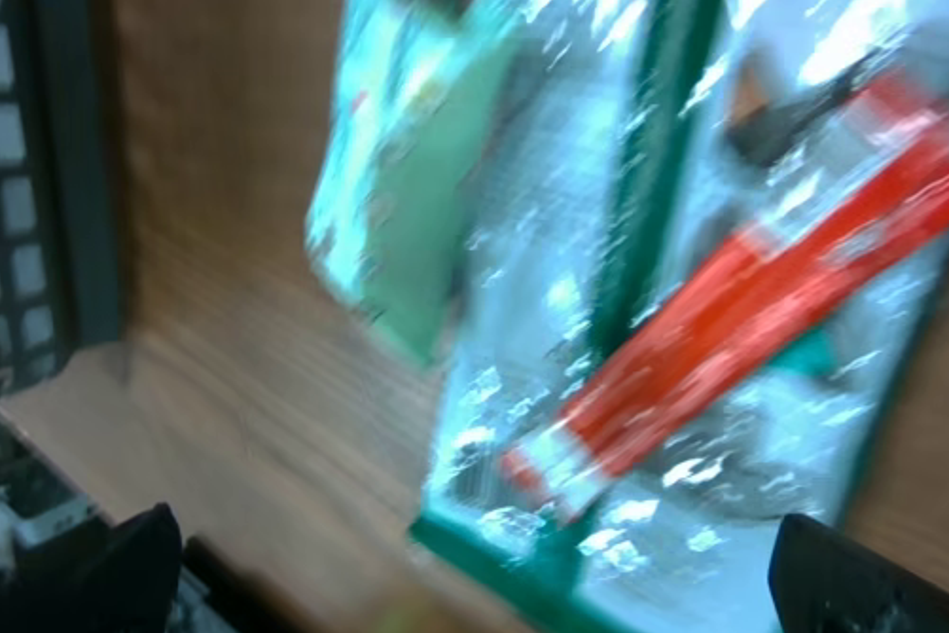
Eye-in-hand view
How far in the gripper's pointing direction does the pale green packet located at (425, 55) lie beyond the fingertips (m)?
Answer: 0.103 metres
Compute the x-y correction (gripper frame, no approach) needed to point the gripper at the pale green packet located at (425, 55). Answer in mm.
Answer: 14 millimetres to the left / 67 millimetres up
